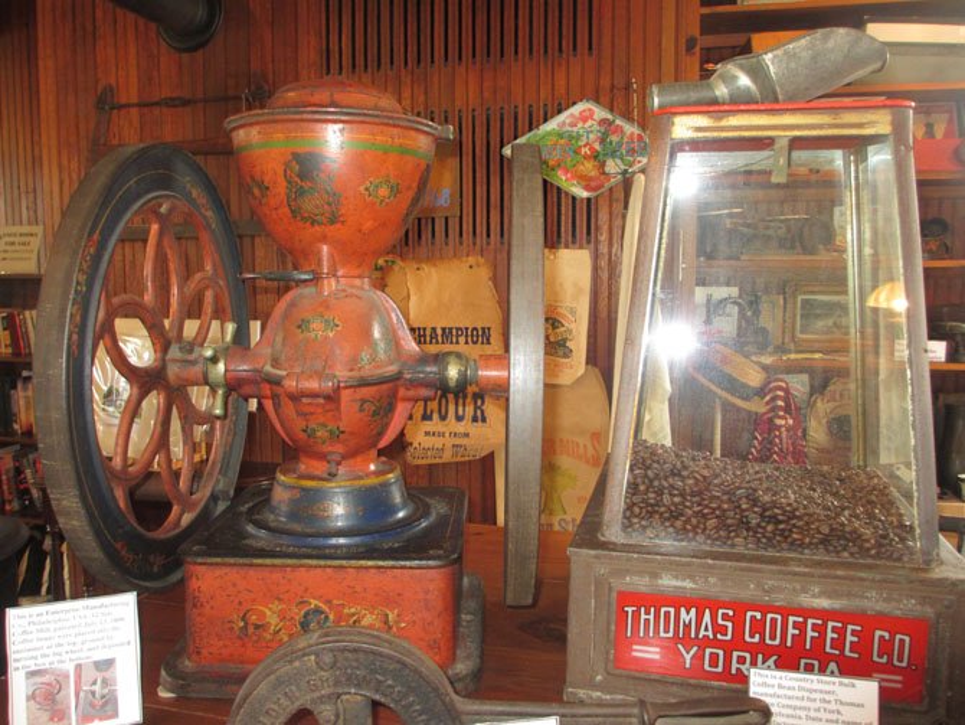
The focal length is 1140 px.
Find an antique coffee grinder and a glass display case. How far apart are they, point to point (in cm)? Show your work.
Antique coffee grinder: pixel (298, 369), depth ≈ 113.7 cm
Glass display case: pixel (777, 345), depth ≈ 117.0 cm
Offset in the image plane ≈ 48.6 cm
Depth offset = 117.0 − 113.7 = 3.3 cm
Total distance = √(offset in the image plane² + depth offset²) = √(48.6² + 3.3²) = 48.7 cm
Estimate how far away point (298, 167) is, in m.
1.11
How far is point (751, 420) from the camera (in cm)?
120.4
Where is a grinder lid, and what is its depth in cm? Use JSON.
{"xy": [334, 95], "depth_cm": 112.3}
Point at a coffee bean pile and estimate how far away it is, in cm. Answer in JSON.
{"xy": [764, 505], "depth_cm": 111.6}
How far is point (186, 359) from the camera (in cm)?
119.2
